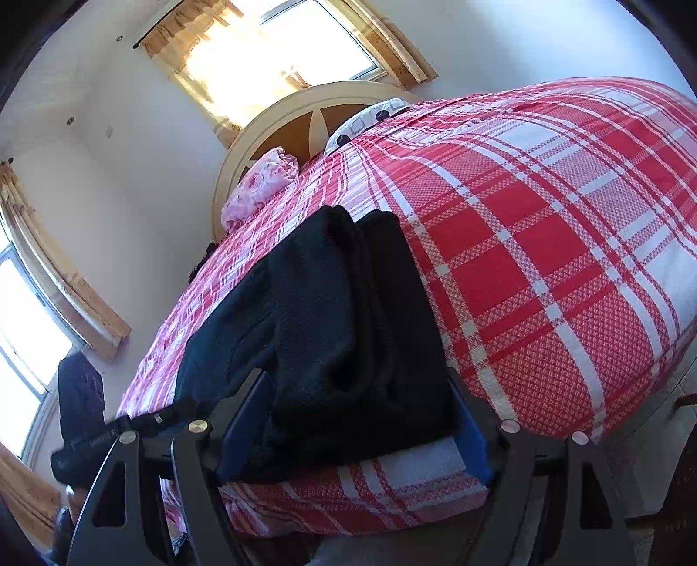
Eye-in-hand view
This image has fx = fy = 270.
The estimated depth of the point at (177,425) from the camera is 17.0 centimeters.
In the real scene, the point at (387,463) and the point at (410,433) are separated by 2.8 centimeters, point to point.
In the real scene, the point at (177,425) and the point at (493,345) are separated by 23.2 centimeters, point to point.
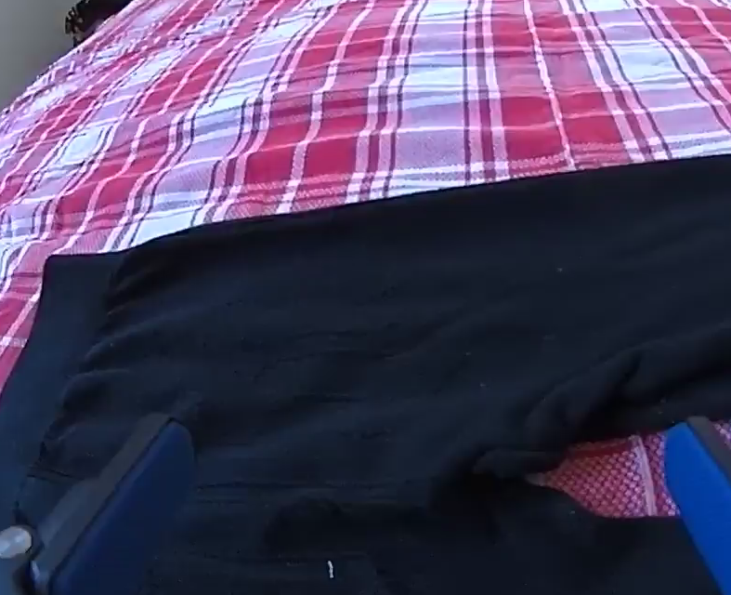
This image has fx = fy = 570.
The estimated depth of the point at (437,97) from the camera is 38.1 centimeters.
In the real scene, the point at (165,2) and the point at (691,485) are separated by 107.6 centimeters, point to point.
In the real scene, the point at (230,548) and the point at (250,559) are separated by 0.8 centimeters, point to point.
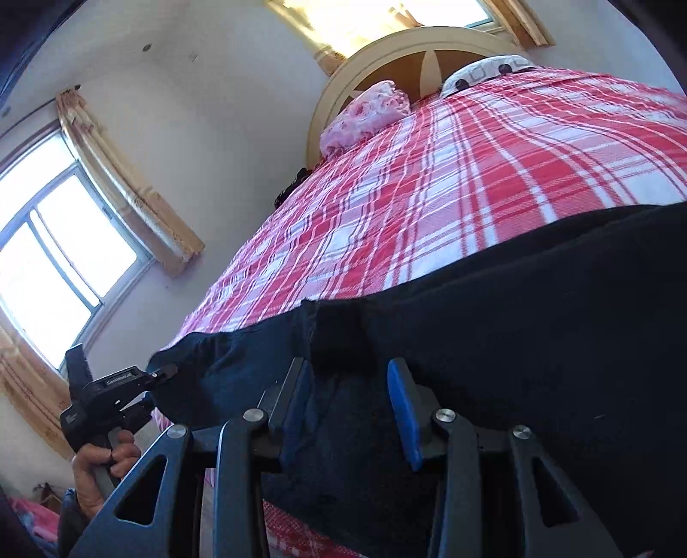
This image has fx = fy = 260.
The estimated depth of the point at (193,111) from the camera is 165.6 centimeters.
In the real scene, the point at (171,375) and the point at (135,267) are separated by 153.4 centimeters, point to point.
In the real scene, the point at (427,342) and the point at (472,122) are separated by 55.1 centimeters, point to point.
